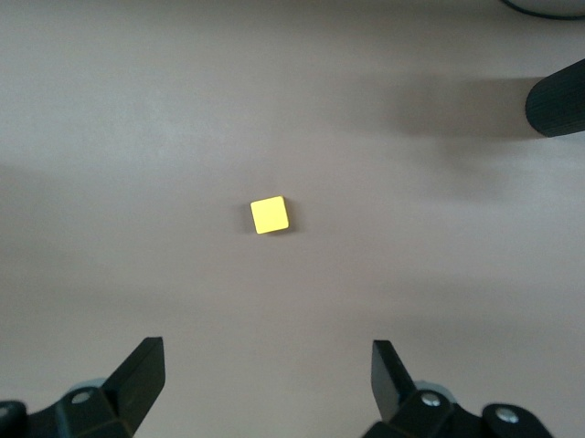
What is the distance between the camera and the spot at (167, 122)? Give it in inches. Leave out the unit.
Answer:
22.9
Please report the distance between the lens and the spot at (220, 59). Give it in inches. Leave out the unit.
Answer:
22.5
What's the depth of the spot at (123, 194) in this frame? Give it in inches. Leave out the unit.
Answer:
23.4
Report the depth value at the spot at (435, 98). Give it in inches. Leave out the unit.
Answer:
22.2
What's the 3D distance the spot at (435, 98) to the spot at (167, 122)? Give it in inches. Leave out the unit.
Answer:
17.2
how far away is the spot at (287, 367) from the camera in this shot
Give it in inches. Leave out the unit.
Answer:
24.1
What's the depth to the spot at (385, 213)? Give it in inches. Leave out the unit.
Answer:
23.0
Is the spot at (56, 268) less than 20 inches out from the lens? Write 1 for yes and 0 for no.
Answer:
0
